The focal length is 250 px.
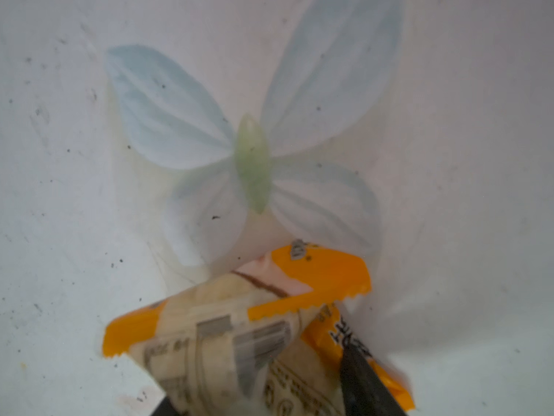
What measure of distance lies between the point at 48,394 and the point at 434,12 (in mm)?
254

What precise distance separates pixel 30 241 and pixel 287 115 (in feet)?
0.467

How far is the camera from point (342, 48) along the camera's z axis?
0.255 ft

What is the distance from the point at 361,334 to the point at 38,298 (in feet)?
0.545

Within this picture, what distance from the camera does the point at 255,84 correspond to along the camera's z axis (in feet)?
0.281

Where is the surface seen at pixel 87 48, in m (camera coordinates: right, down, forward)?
(-0.073, -0.058, 0.098)

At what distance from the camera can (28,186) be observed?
0.118m

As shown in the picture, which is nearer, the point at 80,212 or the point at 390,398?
the point at 390,398

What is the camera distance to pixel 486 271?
0.079 metres

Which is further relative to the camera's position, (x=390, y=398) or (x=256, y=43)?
(x=256, y=43)

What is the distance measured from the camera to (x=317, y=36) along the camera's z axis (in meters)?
0.079

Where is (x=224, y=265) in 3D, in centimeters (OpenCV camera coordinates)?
(-2.2, 2.2, 10.1)

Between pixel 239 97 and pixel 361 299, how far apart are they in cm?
8.1

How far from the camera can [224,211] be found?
97mm

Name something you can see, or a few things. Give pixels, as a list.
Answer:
- clear orange-edged packet (236, 328)

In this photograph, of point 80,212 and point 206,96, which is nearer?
point 206,96

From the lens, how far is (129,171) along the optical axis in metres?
0.104

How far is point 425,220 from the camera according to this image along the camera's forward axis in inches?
3.17
